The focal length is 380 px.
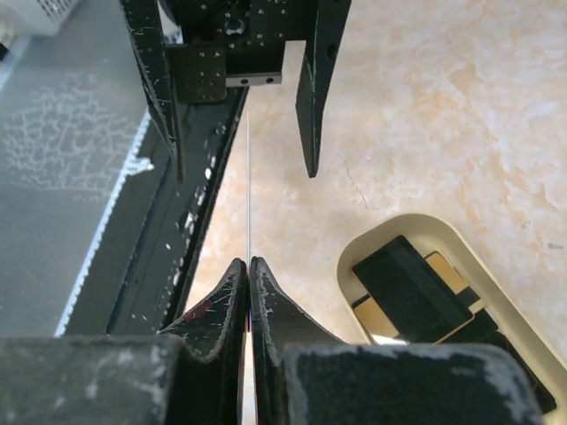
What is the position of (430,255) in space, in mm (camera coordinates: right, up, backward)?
(121, -36, -326)

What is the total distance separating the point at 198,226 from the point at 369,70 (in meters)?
0.261

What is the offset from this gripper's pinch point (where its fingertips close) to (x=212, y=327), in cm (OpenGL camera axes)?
(-0.2, -0.3, 6.6)

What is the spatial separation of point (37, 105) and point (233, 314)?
2.144 ft

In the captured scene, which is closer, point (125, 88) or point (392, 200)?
point (392, 200)

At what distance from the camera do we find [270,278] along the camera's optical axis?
0.121 metres

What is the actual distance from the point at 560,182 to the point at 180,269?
0.357 m

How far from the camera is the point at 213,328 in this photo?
0.081 meters

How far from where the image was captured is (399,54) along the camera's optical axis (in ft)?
1.442

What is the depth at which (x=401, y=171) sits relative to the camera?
377mm

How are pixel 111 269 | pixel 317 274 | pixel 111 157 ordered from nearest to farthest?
pixel 317 274 < pixel 111 269 < pixel 111 157

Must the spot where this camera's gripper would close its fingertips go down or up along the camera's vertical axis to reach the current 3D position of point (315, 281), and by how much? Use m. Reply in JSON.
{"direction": "down", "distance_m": 0.041}

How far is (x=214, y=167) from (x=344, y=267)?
0.200 meters

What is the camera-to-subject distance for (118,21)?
2.043 feet

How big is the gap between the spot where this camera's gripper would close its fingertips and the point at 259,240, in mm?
239

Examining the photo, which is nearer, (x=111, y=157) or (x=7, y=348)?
(x=7, y=348)

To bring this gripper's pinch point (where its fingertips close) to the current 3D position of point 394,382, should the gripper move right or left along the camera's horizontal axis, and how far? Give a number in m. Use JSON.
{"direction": "right", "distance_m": 0.023}

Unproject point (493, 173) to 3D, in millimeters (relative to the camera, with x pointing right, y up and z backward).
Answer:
(188, 35, -353)

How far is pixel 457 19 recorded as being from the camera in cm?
43.8

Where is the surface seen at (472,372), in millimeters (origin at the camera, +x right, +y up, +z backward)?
(16, -14, -33)

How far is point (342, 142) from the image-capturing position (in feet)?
1.345

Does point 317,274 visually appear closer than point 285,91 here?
Yes

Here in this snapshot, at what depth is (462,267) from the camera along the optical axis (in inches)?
12.38

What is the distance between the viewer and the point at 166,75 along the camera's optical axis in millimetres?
232

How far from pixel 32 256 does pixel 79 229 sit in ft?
0.230

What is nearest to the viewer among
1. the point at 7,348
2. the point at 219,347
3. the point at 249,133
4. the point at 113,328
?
the point at 7,348

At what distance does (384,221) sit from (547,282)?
13.2cm
